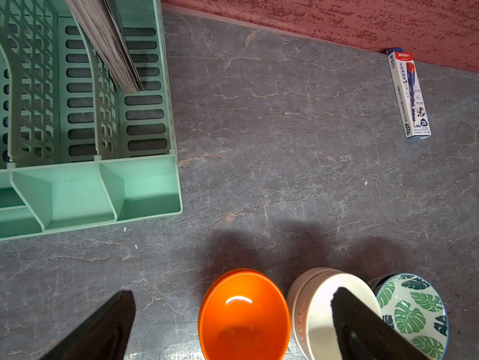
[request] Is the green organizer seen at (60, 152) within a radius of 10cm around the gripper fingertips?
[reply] no
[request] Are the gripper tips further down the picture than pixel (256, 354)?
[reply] no
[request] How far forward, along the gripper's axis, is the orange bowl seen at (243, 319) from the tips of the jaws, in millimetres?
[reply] 113mm
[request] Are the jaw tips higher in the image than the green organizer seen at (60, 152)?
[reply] no
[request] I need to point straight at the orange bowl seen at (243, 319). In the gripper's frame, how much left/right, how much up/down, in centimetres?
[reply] 1.6cm right and 20.2cm down
